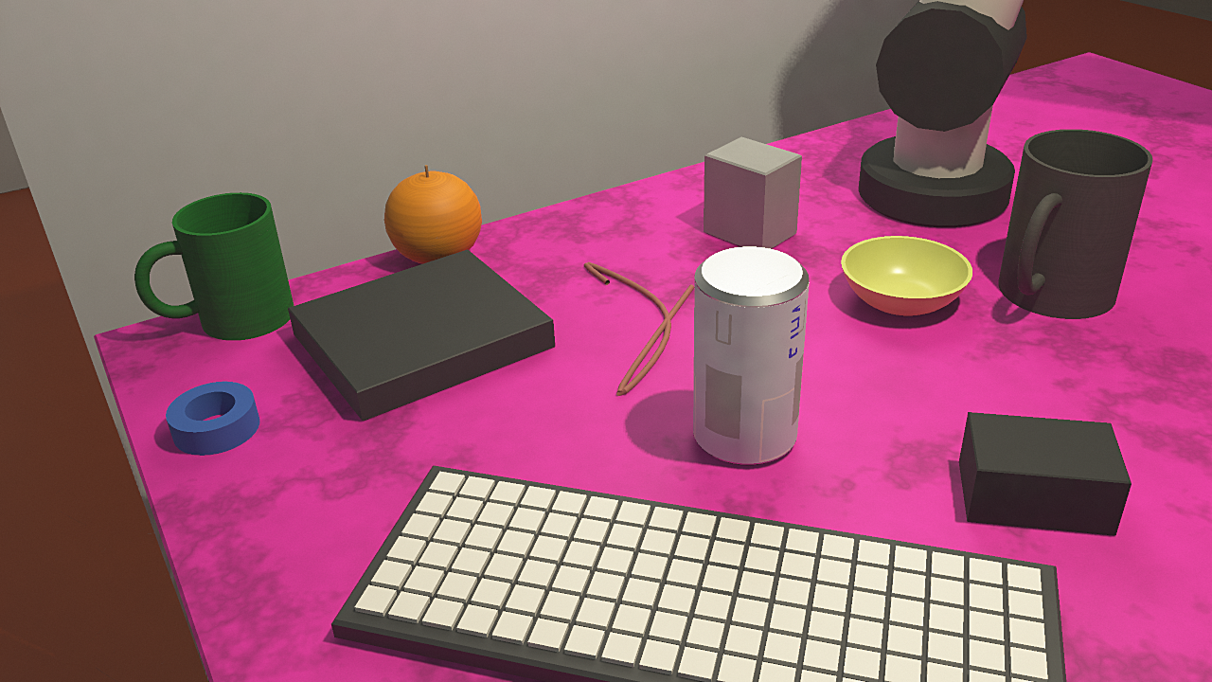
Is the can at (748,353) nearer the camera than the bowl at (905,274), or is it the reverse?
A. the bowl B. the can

B. the can

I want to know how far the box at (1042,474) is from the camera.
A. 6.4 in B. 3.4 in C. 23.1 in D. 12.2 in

C. 23.1 in

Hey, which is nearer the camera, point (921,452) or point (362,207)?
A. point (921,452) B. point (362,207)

A. point (921,452)

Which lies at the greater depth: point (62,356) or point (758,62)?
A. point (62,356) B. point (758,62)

A. point (62,356)

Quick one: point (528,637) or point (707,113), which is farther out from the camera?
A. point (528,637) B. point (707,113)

B. point (707,113)

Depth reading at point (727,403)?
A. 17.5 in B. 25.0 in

B. 25.0 in

